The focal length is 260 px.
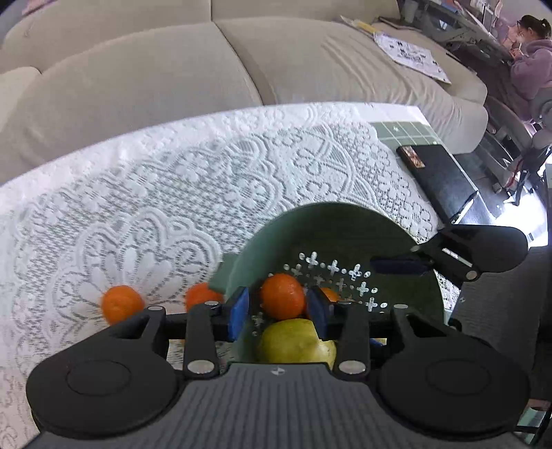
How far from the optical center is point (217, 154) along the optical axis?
1.166 feet

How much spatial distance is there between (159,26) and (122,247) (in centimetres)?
90.2

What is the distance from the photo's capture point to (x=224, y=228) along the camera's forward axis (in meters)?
0.302

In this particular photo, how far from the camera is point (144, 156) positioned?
0.340 metres

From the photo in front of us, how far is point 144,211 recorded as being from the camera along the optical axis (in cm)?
29.7

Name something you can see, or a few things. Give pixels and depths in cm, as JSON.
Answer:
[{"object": "tangerine", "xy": [282, 296], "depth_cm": 22.7}, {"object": "green colander", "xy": [331, 221], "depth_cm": 25.1}]

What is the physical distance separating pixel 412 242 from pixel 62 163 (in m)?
0.525

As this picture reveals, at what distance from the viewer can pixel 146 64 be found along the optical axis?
478 mm

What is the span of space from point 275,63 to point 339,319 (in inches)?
24.29

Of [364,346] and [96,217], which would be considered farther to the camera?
[96,217]

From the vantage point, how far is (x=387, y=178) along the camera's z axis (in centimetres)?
38.3

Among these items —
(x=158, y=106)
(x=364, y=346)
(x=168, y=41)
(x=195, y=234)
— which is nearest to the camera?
(x=364, y=346)

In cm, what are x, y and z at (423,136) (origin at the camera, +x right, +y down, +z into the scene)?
(32.0, -20.7, 47.2)

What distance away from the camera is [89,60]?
1.599 feet

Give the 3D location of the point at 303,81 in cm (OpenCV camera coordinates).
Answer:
(5.9, -33.6, 50.9)

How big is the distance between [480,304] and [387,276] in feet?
0.547

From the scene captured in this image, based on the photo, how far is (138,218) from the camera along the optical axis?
29.1 centimetres

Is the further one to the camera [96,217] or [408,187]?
[408,187]
